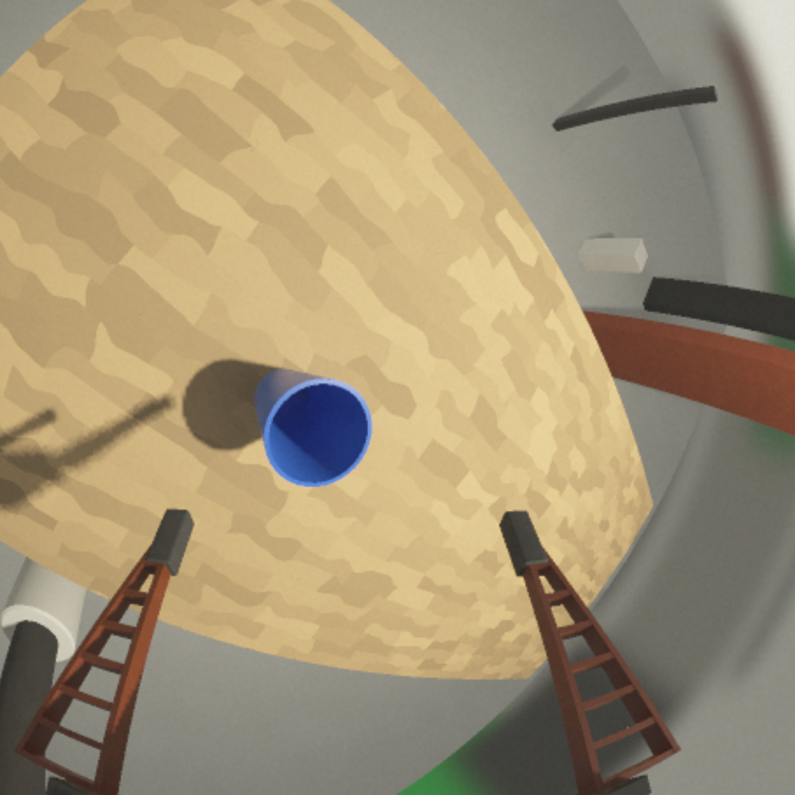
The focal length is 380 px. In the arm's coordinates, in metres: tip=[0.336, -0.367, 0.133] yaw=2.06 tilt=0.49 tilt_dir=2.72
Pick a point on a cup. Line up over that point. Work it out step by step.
Cup: at (312, 426)
Where the gripper would land: (268, 416)
Offset right in the picture: about 0.045 m
Offset up in the picture: about -0.028 m
Picture right, in the arm's axes = (cos(yaw), sin(yaw)) = (cos(2.06), sin(2.06)) = (-0.470, 0.883)
Picture up, in the arm's axes = (-sin(yaw), cos(yaw)) = (-0.883, -0.470)
Move = offset right * picture right + offset up * picture up = 0.045 * (-0.470, 0.883) + (-0.028) * (-0.883, -0.470) = (0.004, 0.053) m
New position = tip + move = (0.336, -0.367) + (0.004, 0.053) = (0.340, -0.314) m
Length of the move = sqrt(0.004^2 + 0.053^2) = 0.053 m
Lined up to begin with (within 0.02 m)? 0.053 >= 0.02, so no
